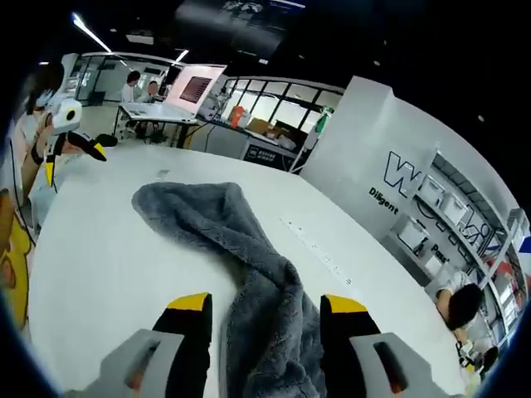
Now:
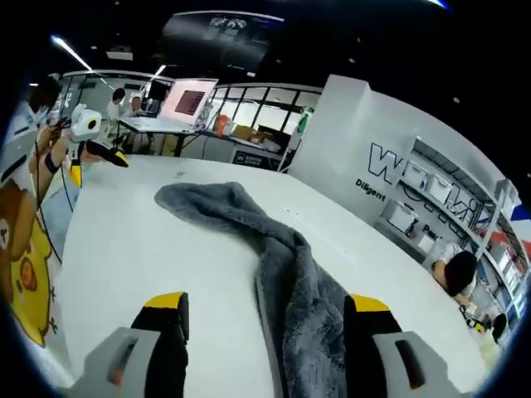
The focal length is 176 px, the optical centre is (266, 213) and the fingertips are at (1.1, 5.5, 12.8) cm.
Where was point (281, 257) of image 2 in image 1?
[261, 297]
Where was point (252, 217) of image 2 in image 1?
[235, 239]
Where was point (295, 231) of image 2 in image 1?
[288, 262]
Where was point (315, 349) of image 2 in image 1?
out of view
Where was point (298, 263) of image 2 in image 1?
[280, 313]
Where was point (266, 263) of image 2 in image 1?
[238, 307]
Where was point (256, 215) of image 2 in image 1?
[241, 236]
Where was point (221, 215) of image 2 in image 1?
[198, 231]
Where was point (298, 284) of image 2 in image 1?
[270, 349]
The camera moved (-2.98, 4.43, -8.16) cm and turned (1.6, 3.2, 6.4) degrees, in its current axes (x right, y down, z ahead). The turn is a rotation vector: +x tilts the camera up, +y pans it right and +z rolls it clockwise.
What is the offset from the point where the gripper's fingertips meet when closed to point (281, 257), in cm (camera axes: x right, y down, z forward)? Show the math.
Same point in image 1: (261, 297)
Lens distortion: too large to triangulate
Depth ≈ 28.6 cm
Right of the camera ≈ 2.5 cm
Down from the camera ≈ 7.4 cm
From the fingertips = (right, down, depth) - fingertips = (2.5, 7.4, 28.6) - (1.1, 5.5, 12.8) = (1.4, 1.9, 15.8) cm
Is that point where the fingertips would close? no
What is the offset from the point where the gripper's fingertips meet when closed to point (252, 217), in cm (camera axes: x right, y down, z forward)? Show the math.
Same point in image 1: (235, 239)
Lens distortion: small
Without the rotation = (235, 239) rotated by (-1.6, -3.2, -6.4) degrees = (228, 248)
Shift in y = 248 - 217 = 31 px
Pixels from centre = 248 - 213 = 35 px
Depth = (focal length * move down - pixels from centre * move ahead) / shift = (176 * 4.43 - 35 * (-8.16)) / 31 = (779.68 - (-285.6)) / 31 = 1065.28 / 31 = 34.4 cm
Right of the camera = (x - centre x) * depth / focal length = (252 - 266) * 34.4 / 176 = -2.7 cm
Down from the camera = (y - centre y) * depth / focal length = (217 - 213) * 34.4 / 176 = 0.8 cm
From the fingertips = (right, down, depth) - fingertips = (-2.7, 0.8, 34.4) - (1.1, 5.5, 12.8) = (-3.8, -4.7, 21.6) cm
Is that point where the fingertips would close? no
